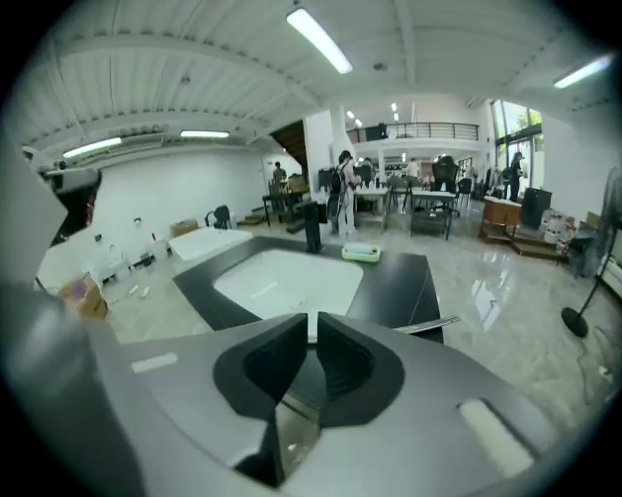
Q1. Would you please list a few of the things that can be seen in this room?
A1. Sink, faucet, tables, people, cardboard box, standing fan.

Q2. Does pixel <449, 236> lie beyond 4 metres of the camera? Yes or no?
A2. no

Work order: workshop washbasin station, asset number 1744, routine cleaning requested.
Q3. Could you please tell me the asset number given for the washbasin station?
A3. Asset number 1744.

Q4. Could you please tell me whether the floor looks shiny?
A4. Yes, the floor is glossy and shows reflections.

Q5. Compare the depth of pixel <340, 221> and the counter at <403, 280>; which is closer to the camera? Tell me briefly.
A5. Going with the counter at <403, 280>.

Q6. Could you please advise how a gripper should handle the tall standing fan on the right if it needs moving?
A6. Hold its pole and keep it upright.

